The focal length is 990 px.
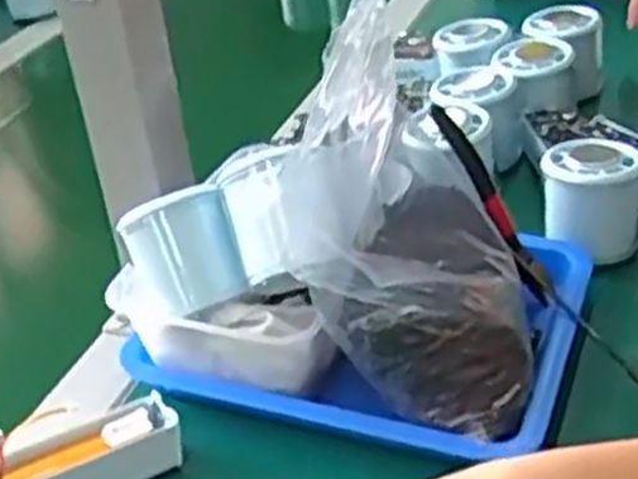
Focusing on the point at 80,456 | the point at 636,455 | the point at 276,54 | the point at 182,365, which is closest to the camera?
the point at 636,455

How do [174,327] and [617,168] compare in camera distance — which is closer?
[174,327]

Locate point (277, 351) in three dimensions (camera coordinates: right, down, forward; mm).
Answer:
(-19, 52, 458)

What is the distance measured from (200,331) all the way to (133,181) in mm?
109

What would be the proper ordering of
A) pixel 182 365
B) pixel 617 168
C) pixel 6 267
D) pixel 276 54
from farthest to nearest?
1. pixel 276 54
2. pixel 6 267
3. pixel 617 168
4. pixel 182 365

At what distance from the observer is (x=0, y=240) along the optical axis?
1.17 meters

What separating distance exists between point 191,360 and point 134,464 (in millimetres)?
57

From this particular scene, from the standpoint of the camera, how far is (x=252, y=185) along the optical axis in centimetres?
45.3

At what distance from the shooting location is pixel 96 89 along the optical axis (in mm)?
505

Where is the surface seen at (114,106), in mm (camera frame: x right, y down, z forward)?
(-105, -68, 507)

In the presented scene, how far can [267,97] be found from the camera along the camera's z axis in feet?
4.96

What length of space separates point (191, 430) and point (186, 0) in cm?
97.0

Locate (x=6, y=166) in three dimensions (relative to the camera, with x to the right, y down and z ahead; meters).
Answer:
(-0.355, -0.083, 1.123)

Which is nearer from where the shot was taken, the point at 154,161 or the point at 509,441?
the point at 509,441

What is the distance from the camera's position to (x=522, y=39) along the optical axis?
0.71 meters

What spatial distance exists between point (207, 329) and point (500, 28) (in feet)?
1.22

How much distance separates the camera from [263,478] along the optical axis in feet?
1.55

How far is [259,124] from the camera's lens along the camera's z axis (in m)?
1.55

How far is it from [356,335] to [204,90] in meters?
1.10

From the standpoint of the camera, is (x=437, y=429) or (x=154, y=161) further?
(x=154, y=161)

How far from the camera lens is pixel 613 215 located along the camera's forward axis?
1.811 ft

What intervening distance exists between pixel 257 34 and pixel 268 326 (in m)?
1.01

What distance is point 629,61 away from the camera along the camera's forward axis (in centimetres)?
75.4
